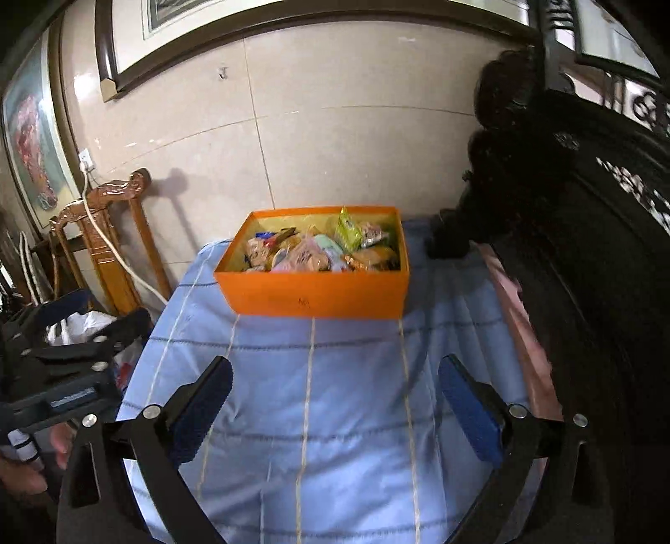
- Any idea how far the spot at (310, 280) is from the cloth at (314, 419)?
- 21.4cm
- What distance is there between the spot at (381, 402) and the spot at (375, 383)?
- 3.3cm
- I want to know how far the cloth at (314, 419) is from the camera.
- 34.4cm
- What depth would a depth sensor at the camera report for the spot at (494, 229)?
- 50.6cm
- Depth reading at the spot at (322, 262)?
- 45.8cm
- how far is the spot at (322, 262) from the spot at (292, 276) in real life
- 7.5cm
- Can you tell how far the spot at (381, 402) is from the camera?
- 35.4cm
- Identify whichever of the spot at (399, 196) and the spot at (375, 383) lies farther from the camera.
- the spot at (399, 196)
